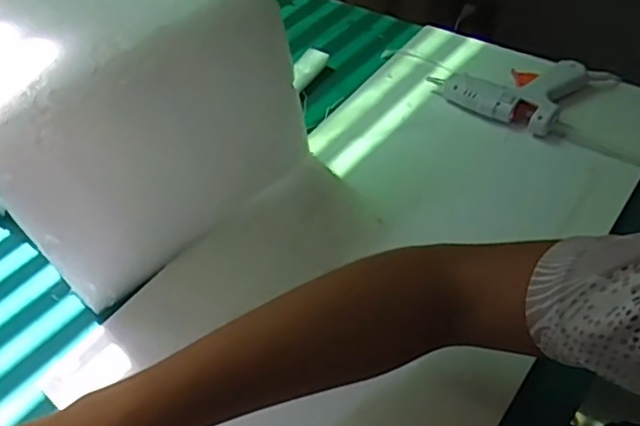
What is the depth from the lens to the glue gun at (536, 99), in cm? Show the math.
Opposite edges: (442, 97), (619, 78)
Physical size across the view ≈ 18.6 cm
Apparent size = √((619 - 442)² + (97 - 78)²) = 178 px
Focal length ≈ 620 px
Distance from the camera = focal length · physical size / apparent size = 620 · 18.6 / 178 = 64.8 cm
